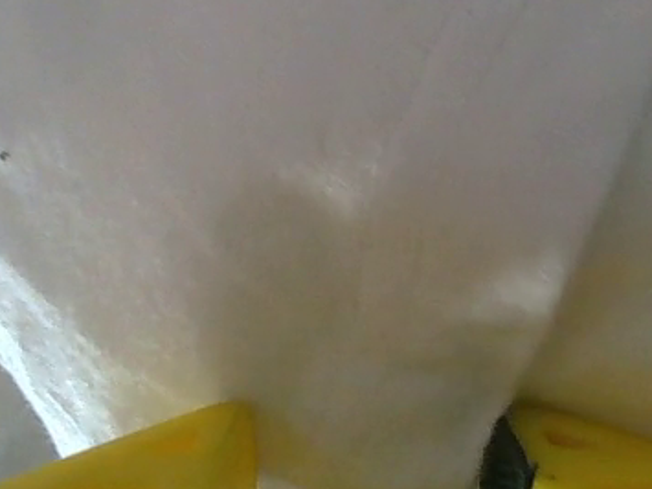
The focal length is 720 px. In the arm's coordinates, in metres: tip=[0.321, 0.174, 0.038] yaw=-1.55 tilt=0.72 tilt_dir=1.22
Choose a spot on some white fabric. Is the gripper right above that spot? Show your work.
White fabric: pixel (399, 54)
Where the gripper would land: (410, 409)
Gap right in the picture ≈ -0.008 m
Gap up in the picture ≈ 0.047 m
Picture right, in the arm's axes = (cos(yaw), sin(yaw)) = (cos(-1.55), sin(-1.55)) = (0.021, -1.000)
Picture up, in the arm's axes = (-sin(yaw), cos(yaw)) = (1.000, 0.021)
Move = gap right × picture right + gap up × picture up = -0.008 × (0.021, -1.000) + 0.047 × (1.000, 0.021) = (0.047, 0.009) m
Goal = tip + move = (0.321, 0.174) + (0.047, 0.009) = (0.368, 0.183) m
Length of the move = √(0.047² + 0.009²) = 0.048 m
Lined up (within 0.02 m)? 0.048 ≥ 0.02, so no
